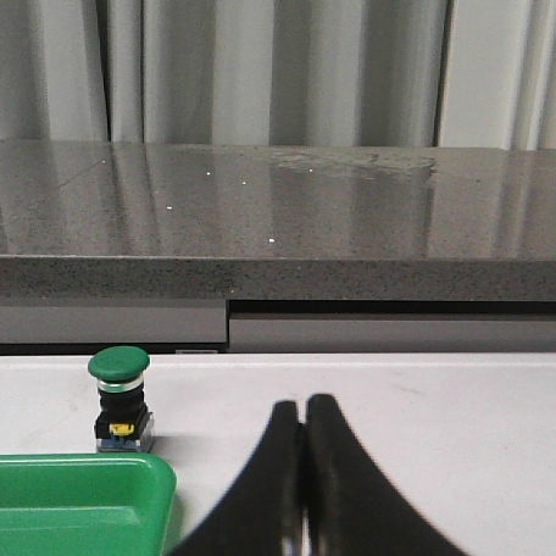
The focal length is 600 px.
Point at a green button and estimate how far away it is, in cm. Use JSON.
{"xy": [122, 362], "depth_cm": 39.3}
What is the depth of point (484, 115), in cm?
109.1
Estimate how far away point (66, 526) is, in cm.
36.3
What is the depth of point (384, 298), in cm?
53.9
